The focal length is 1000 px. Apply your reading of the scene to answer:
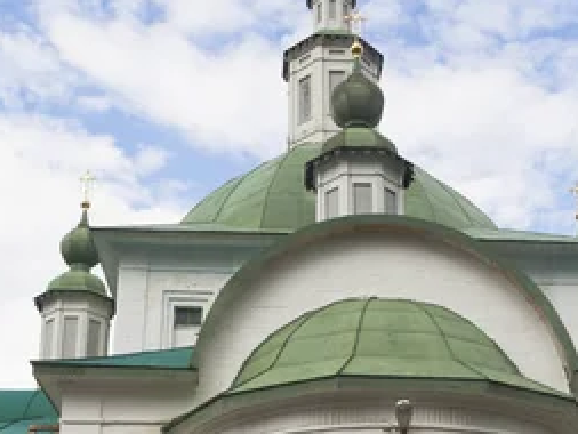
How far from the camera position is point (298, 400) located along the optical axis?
10.5 metres

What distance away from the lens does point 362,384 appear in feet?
33.8

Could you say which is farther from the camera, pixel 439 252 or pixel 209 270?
pixel 209 270

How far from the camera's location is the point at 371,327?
11.4 meters

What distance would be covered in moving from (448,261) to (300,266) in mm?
1962

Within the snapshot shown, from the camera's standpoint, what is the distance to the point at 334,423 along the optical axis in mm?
10422

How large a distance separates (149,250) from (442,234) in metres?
5.77

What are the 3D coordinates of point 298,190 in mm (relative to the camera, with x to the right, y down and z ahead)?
(175, -466, 18335)

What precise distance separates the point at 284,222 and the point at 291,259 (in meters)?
4.46

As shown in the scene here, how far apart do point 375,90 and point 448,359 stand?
20.0 feet

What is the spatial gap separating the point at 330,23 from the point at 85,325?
9.01 m

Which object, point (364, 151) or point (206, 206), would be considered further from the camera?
point (206, 206)

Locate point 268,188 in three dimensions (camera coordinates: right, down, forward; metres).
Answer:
(-0.37, -0.51, 18.41)

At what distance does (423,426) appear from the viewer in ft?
33.9

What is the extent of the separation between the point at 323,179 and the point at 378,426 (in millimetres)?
5859

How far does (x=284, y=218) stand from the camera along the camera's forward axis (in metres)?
17.7

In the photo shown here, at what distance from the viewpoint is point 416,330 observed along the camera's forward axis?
37.5 ft

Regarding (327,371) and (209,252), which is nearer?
(327,371)

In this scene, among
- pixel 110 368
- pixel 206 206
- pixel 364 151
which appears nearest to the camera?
pixel 110 368

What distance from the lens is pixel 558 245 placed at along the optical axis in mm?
16463

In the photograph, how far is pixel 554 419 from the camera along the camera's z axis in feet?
36.5

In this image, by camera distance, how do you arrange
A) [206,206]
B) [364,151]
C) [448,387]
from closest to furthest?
1. [448,387]
2. [364,151]
3. [206,206]

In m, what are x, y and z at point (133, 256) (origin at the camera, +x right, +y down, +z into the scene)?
(-2.58, 0.68, 16.86)
